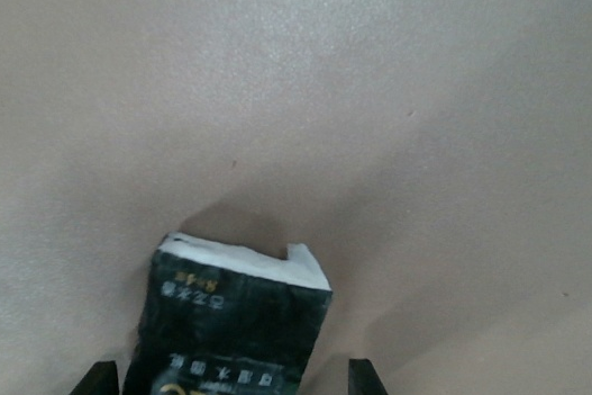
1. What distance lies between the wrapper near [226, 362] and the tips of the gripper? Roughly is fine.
0.04 metres.
